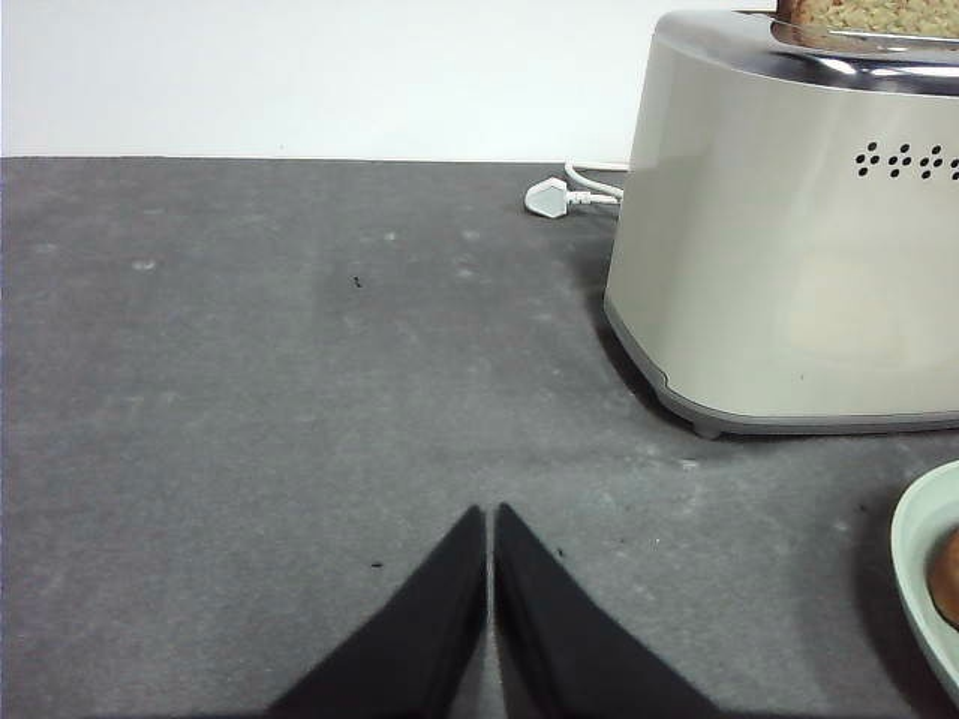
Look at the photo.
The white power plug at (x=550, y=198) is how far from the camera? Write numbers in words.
Sixty-one centimetres
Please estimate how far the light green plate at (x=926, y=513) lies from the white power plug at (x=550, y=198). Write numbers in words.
Forty centimetres
